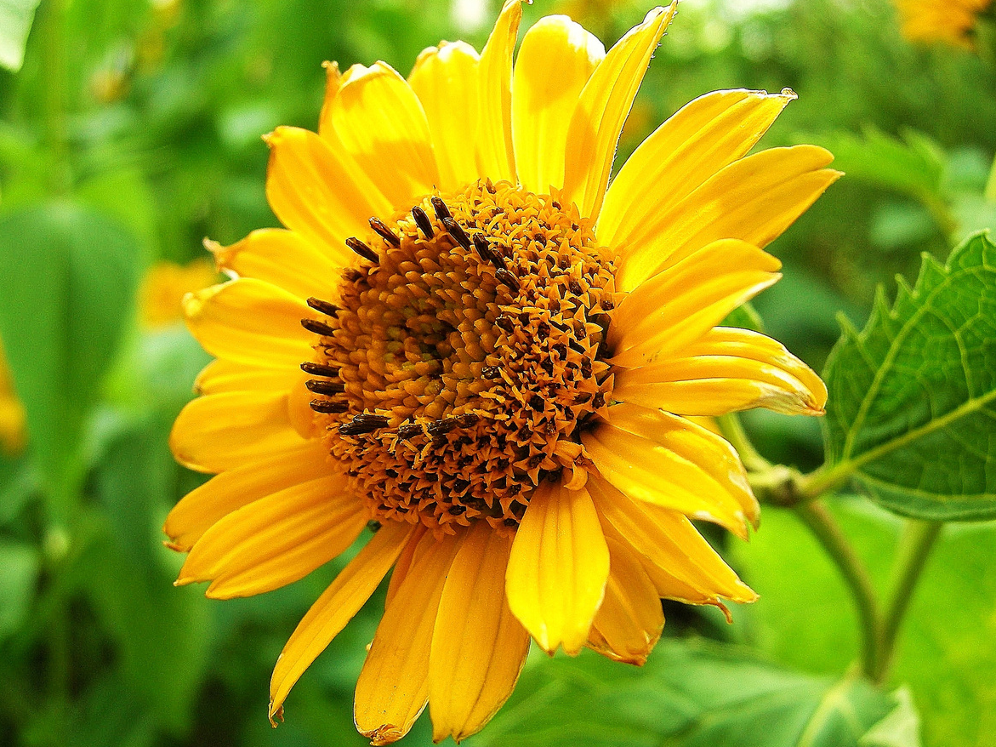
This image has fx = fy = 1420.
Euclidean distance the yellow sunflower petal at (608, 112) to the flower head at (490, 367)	25 mm
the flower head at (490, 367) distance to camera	128 mm
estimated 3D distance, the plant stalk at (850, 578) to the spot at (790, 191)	46 mm
